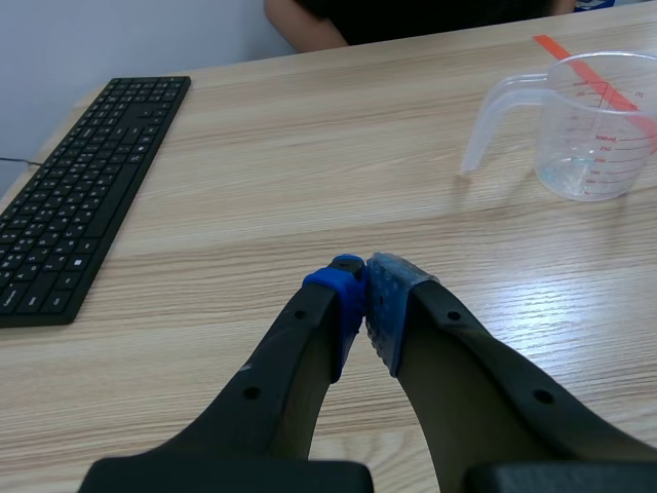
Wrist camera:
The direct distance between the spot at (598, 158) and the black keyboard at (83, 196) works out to 43.6 centimetres.
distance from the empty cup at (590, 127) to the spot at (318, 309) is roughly 27.1 centimetres
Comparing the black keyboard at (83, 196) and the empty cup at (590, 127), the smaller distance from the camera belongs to the empty cup.
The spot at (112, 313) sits 29.8 centimetres from the camera.
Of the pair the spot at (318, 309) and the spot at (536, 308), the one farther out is the spot at (536, 308).
